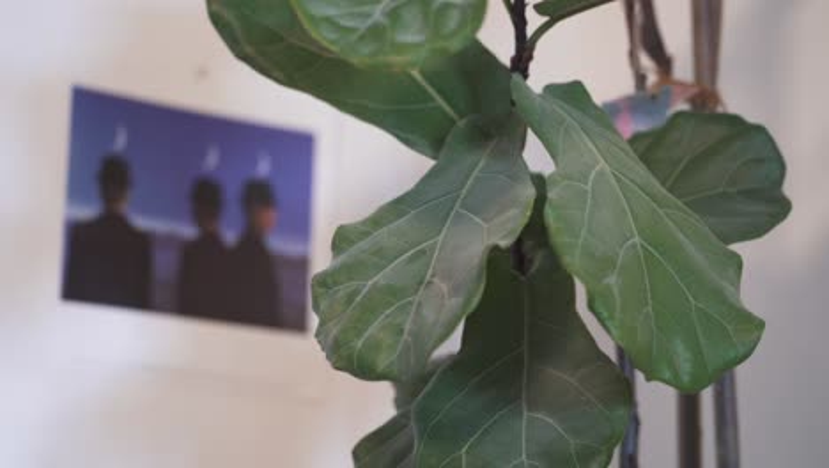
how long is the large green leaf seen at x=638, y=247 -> Around 26 cm
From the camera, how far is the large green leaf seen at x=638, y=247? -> Around 103 cm
